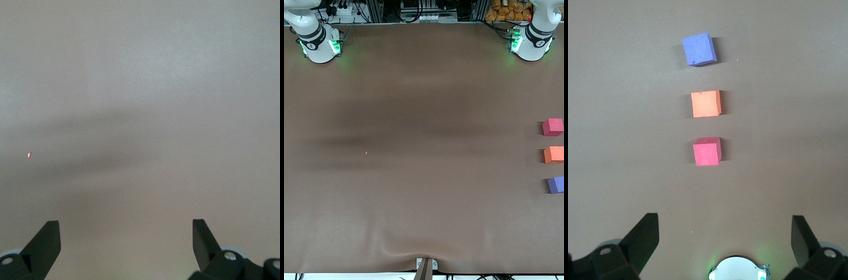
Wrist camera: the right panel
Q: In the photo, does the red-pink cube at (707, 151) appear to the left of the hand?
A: yes
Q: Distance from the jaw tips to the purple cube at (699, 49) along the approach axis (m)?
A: about 0.369m
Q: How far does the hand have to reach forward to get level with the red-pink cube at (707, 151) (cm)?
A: about 41.6cm
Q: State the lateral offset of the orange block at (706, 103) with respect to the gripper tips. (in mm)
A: left: 71mm
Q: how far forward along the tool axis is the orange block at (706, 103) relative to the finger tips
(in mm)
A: about 389mm
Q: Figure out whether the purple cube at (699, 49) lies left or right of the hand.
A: left
